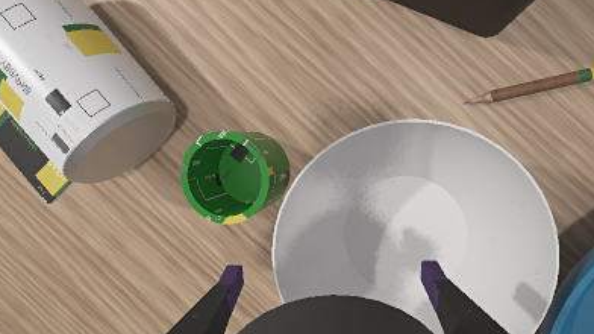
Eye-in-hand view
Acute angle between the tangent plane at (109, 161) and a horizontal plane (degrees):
90°
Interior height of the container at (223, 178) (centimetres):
4 cm
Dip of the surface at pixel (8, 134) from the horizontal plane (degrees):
0°
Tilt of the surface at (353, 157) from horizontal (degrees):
59°
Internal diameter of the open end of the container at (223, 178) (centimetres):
4 cm
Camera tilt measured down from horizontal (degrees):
76°
